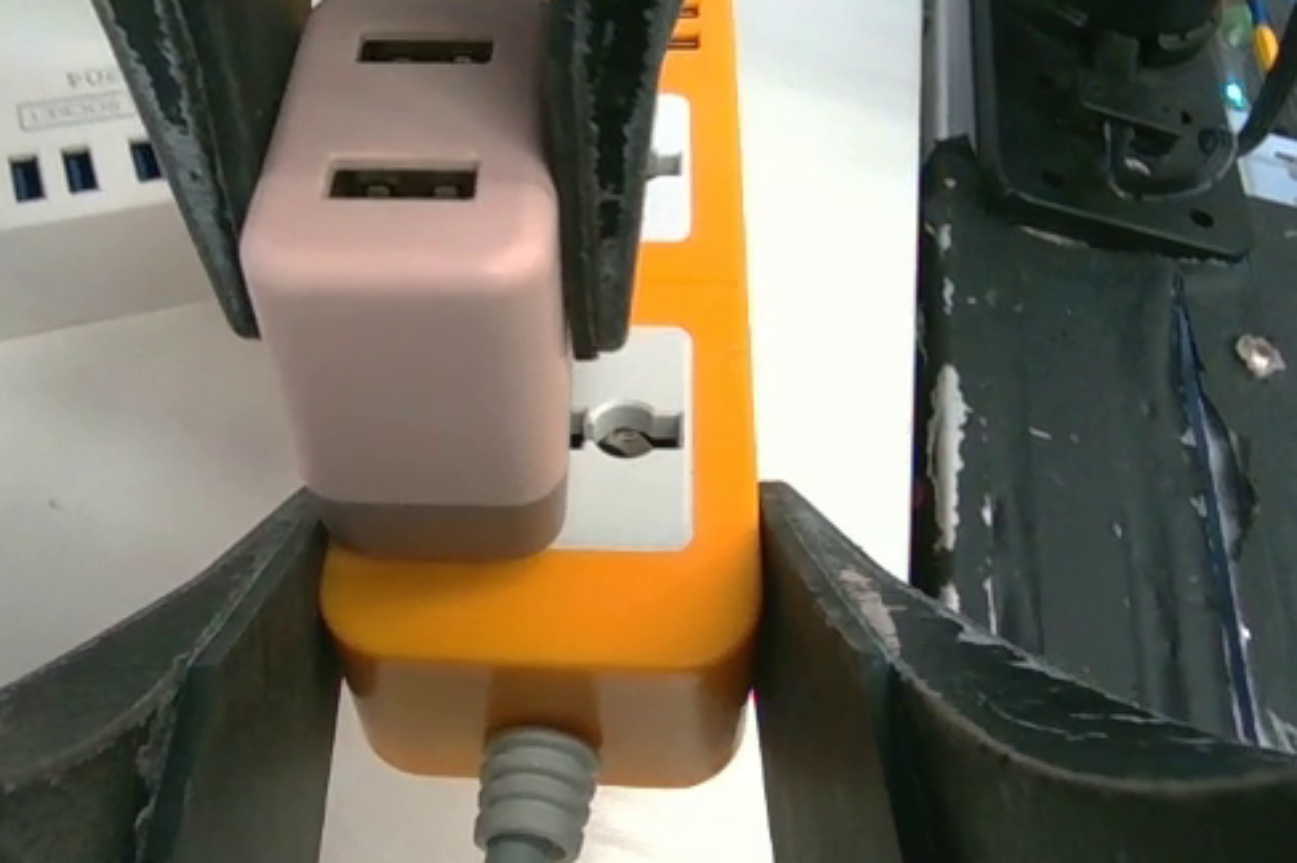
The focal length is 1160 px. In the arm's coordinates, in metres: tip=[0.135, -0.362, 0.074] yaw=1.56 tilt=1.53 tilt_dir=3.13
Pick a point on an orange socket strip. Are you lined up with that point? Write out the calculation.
Orange socket strip: pixel (581, 640)
Going straight down, the gripper lands at: (549, 507)
Offset right in the picture ≈ 0.001 m
Offset up in the picture ≈ -0.026 m
Picture right, in the arm's axes = (cos(yaw), sin(yaw)) = (cos(1.56), sin(1.56)) = (0.011, 1.000)
Picture up, in the arm's axes = (-sin(yaw), cos(yaw)) = (-1.000, 0.011)
Move = offset right × picture right + offset up × picture up = 0.001 × (0.011, 1.000) + (-0.026) × (-1.000, 0.011) = (0.026, 0.001) m
New position = tip + move = (0.135, -0.362) + (0.026, 0.001) = (0.161, -0.361) m
Length of the move = √(0.026² + 0.001²) = 0.026 m
Lined up (within 0.02 m)? 0.026 ≥ 0.02, so no
